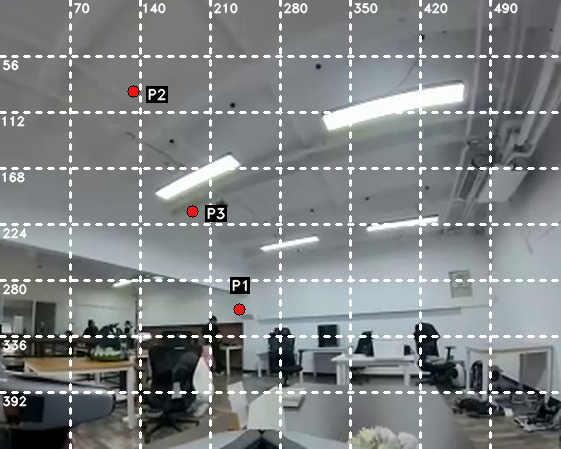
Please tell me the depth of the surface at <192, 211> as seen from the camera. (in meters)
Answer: About 4.78 m
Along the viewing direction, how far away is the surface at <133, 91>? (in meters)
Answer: About 2.61 m
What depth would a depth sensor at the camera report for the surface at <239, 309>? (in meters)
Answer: About 6.08 m
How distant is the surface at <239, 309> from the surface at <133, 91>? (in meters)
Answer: About 5.16 m
